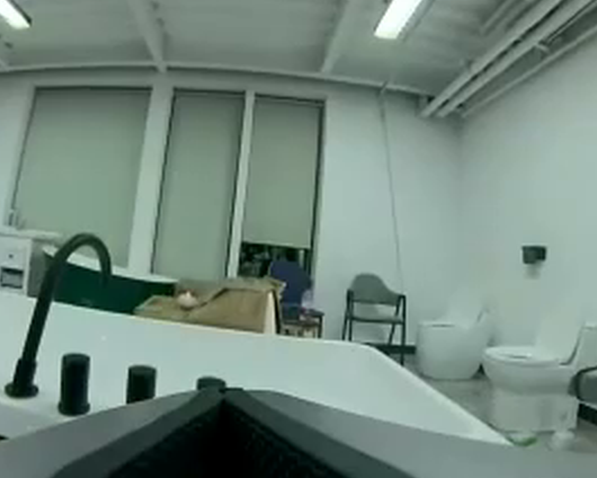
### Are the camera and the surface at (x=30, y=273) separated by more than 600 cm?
No

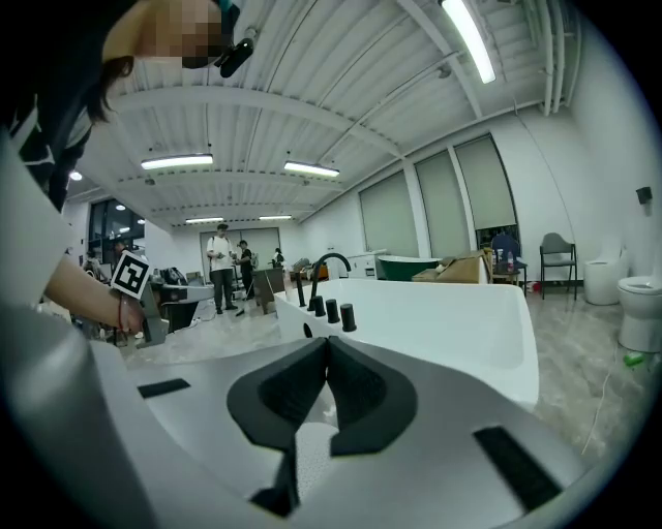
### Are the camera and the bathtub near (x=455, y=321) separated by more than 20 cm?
Yes

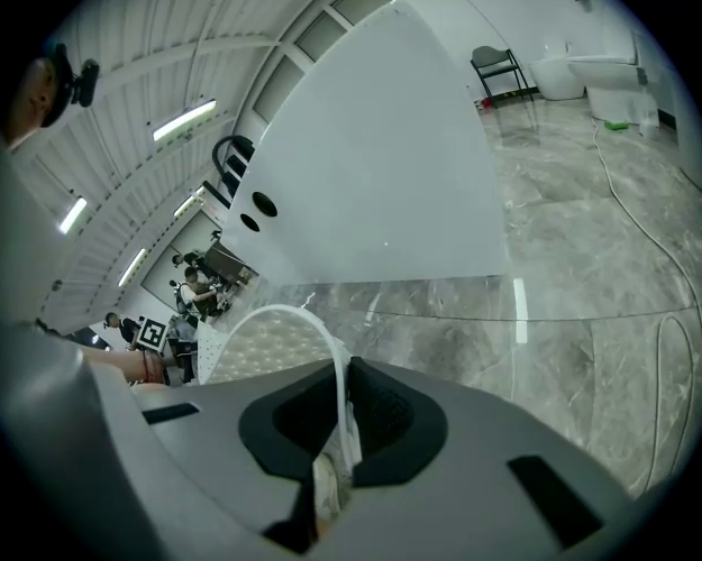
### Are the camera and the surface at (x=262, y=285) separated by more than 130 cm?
Yes

